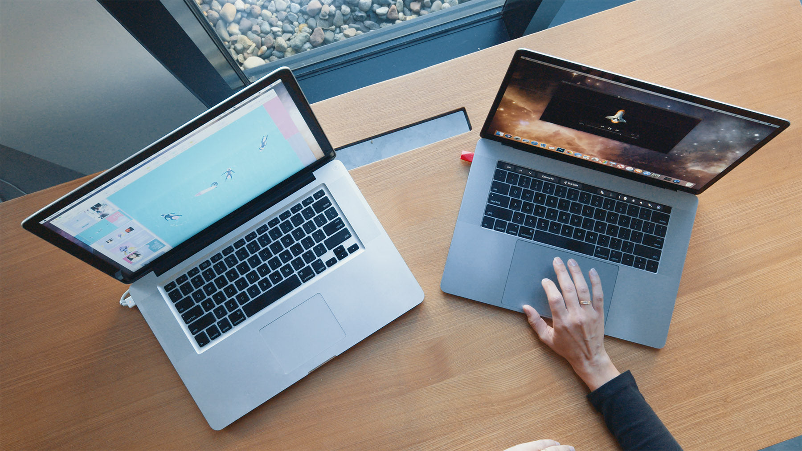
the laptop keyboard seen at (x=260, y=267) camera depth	678mm.
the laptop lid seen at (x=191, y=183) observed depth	588mm.
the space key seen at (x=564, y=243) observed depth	707mm.
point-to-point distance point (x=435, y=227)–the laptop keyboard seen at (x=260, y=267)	267mm.
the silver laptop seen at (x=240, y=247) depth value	678mm.
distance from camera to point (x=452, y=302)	709mm.
